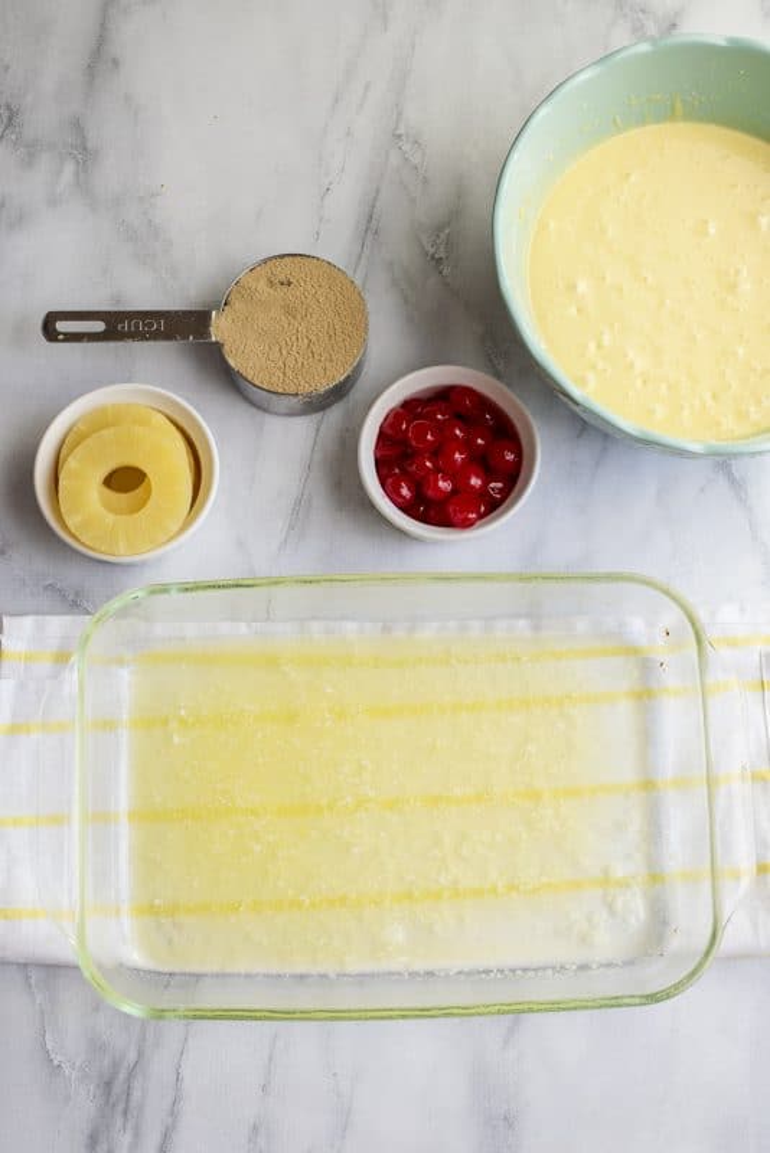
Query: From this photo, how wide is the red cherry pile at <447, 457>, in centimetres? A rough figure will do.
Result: Maybe 8 centimetres.
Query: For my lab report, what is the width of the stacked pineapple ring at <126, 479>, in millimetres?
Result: Best guess: 78 millimetres.
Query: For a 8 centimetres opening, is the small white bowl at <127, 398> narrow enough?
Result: No
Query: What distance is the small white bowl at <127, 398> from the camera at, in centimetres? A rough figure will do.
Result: 109 centimetres or so.
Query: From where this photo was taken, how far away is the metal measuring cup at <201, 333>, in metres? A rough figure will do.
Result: The metal measuring cup at <201, 333> sits about 1.09 metres away.
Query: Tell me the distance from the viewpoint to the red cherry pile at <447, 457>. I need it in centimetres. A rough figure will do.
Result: Roughly 107 centimetres.
